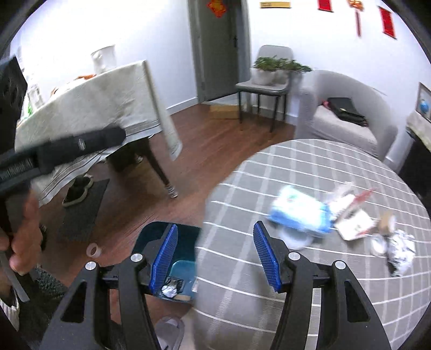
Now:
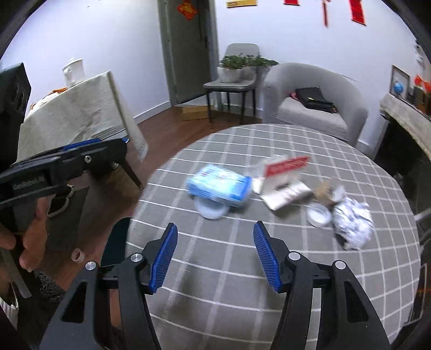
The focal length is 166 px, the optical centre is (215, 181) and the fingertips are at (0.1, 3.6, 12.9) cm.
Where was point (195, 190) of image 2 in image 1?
[281, 219]
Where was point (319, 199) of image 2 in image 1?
[380, 231]
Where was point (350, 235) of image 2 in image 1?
[400, 264]
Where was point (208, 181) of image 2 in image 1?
[295, 209]
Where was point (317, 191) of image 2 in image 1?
[381, 224]
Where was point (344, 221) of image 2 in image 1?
[398, 252]
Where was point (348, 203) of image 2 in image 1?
[401, 235]
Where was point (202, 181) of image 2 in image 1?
[290, 209]
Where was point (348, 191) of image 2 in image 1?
[394, 220]
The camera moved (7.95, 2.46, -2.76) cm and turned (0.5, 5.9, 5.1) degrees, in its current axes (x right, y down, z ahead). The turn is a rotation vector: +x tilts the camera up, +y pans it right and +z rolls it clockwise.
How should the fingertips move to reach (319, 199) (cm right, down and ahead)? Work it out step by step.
In image 1: (380, 231)
Lens distortion: too large to triangulate
Depth by eye ≈ 17.0 cm
Right of the camera ≈ 12.5 cm
Down from the camera ≈ 2.2 cm
From the fingertips = (right, down, depth) - fingertips = (12.5, 2.2, 17.0) - (0.1, 3.6, 12.9) = (12.4, -1.4, 4.1) cm
Would closing now pinch that exact spot? no
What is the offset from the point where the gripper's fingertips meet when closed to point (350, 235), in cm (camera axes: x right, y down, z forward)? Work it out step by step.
In image 1: (400, 264)
Lens distortion: too large to triangulate
Depth by eye ≈ 12.6 cm
Right of the camera ≈ 14.6 cm
Down from the camera ≈ 5.8 cm
From the fingertips = (right, down, depth) - fingertips = (14.6, 5.8, 12.6) - (0.1, 3.6, 12.9) = (14.5, 2.2, -0.3) cm
Would closing now pinch that exact spot? no
